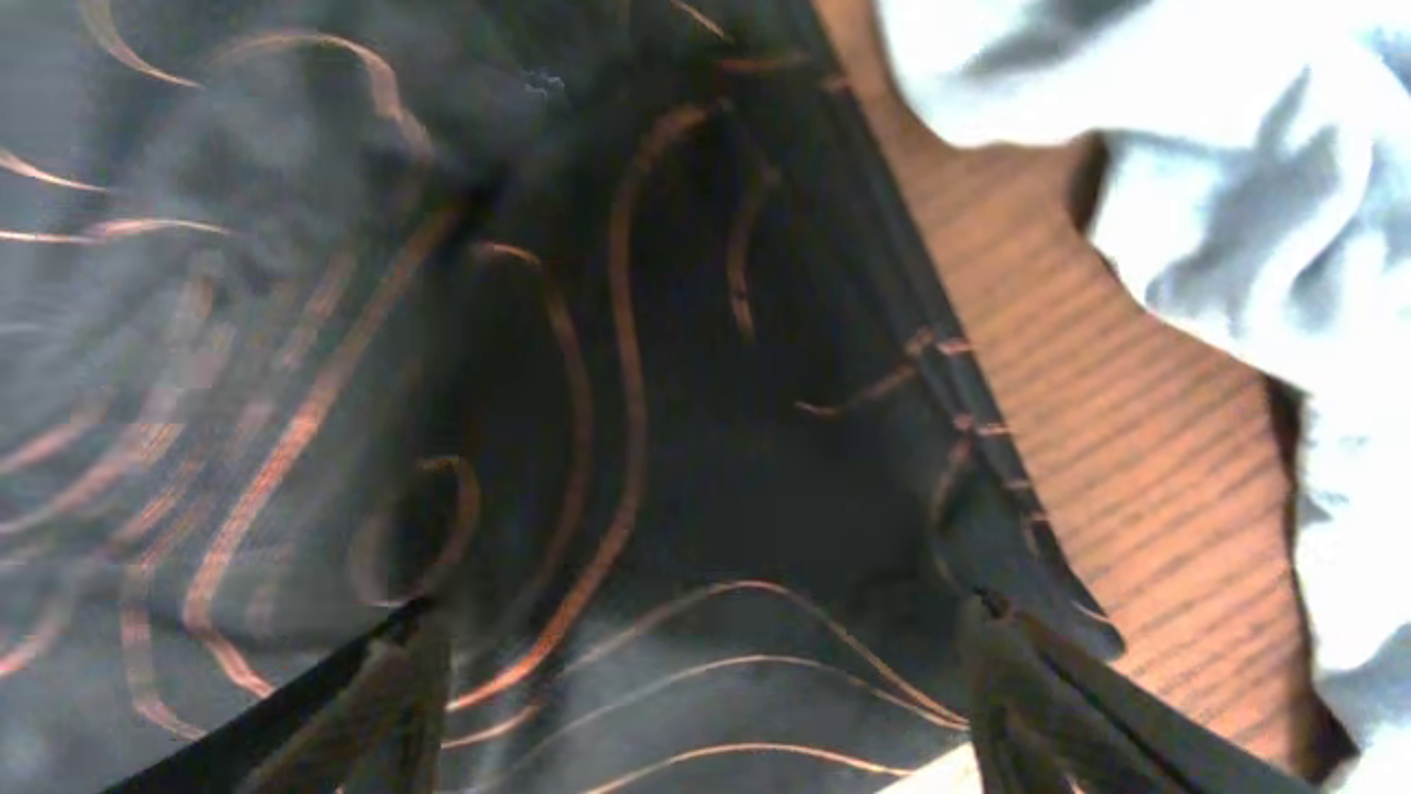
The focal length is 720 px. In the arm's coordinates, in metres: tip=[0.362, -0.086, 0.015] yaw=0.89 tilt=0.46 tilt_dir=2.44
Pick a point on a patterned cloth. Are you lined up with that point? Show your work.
Patterned cloth: pixel (552, 398)
Going straight down, the gripper lands at: (696, 604)
Offset right in the image ≈ -0.024 m
Offset up in the image ≈ 0.035 m
Image right, in the arm's axes = (cos(yaw), sin(yaw)) = (cos(0.89), sin(0.89)) = (0.629, 0.777)
Image up, in the arm's axes = (-sin(yaw), cos(yaw)) = (-0.777, 0.629)
Move = offset right × image right + offset up × image up = -0.024 × (0.629, 0.777) + 0.035 × (-0.777, 0.629) = (-0.042, 0.003) m
Goal = tip + move = (0.362, -0.086) + (-0.042, 0.003) = (0.320, -0.083) m
Distance to move = √((-0.042)² + 0.003²) = 0.042 m
Lined up (within 0.02 m)? 0.042 ≥ 0.02, so no
